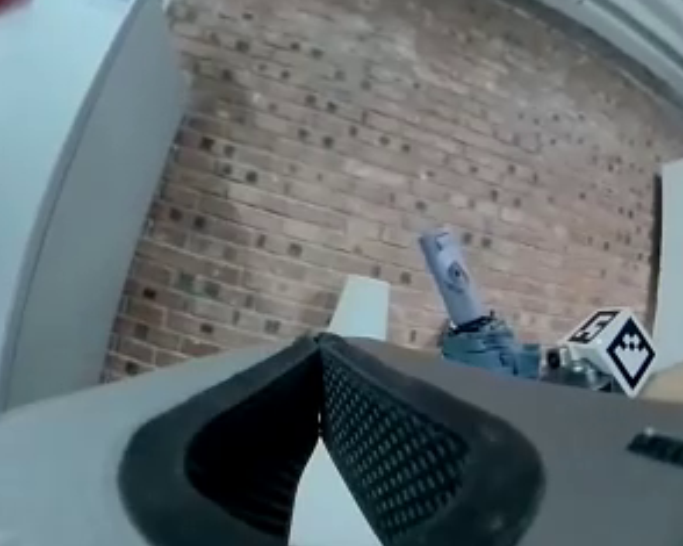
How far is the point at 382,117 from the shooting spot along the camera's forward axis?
3.492ft

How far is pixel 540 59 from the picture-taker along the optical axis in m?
1.229

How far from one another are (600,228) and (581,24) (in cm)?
103.4

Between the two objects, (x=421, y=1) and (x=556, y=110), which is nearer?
(x=421, y=1)

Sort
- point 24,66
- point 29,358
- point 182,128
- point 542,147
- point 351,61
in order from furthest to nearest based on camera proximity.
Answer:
1. point 542,147
2. point 351,61
3. point 182,128
4. point 29,358
5. point 24,66

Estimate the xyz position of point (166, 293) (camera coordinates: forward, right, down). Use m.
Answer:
(0.949, -0.493, 0.079)

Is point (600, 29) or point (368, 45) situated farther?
point (600, 29)

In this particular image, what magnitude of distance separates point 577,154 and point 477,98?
1.762ft

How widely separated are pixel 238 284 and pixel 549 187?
119.1 centimetres

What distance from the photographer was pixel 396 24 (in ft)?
3.444

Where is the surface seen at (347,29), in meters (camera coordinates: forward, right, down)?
(1.005, 0.038, -0.826)

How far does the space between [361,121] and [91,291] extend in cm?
89.1

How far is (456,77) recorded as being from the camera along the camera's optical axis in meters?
1.127

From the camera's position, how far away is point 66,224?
431mm

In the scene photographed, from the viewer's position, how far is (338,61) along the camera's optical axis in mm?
1008

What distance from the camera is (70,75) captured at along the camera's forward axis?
0.325 meters

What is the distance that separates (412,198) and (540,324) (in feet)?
2.293

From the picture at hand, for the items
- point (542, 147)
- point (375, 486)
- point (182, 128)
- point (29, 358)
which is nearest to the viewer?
point (375, 486)

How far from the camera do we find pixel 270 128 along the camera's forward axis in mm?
977

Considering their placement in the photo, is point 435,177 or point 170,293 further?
point 435,177

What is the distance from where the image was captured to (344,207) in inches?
41.71

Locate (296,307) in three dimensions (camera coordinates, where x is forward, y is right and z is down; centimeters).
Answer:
(105.0, -13.1, 10.4)

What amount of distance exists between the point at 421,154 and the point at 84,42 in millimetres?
1008
